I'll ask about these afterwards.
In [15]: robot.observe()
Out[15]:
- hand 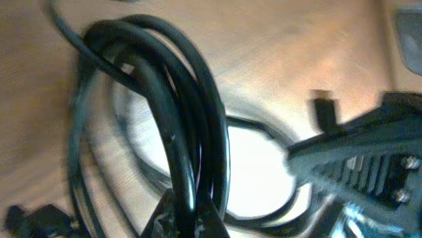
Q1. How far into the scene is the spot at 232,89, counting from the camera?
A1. 0.349 metres.

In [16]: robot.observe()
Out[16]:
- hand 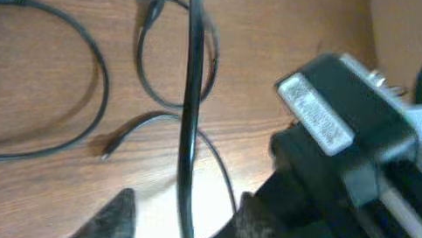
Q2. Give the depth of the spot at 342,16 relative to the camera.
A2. 0.692 metres.

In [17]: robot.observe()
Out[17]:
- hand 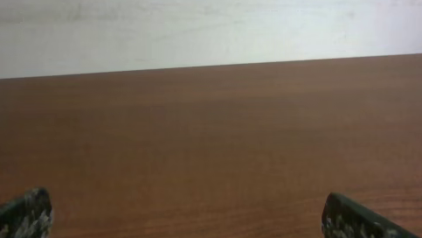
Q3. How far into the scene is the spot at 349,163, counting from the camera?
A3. 0.366 metres.

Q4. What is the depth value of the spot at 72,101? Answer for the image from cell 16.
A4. 0.279 metres.

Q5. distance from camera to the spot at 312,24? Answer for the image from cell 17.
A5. 0.623 metres.

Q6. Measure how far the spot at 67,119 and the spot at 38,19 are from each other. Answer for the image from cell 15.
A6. 0.079 metres.

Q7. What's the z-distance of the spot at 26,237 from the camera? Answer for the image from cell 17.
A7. 0.078 metres.

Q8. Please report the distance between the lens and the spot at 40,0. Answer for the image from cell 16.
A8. 0.261 metres.

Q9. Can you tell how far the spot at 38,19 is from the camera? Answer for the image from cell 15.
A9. 0.201 metres.

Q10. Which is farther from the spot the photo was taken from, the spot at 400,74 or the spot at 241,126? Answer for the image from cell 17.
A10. The spot at 400,74.

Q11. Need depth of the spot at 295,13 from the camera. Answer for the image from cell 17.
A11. 0.604 metres.

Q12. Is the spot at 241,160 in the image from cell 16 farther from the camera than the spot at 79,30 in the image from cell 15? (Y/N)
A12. Y.

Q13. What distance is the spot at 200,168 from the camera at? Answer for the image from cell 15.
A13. 0.090 metres.

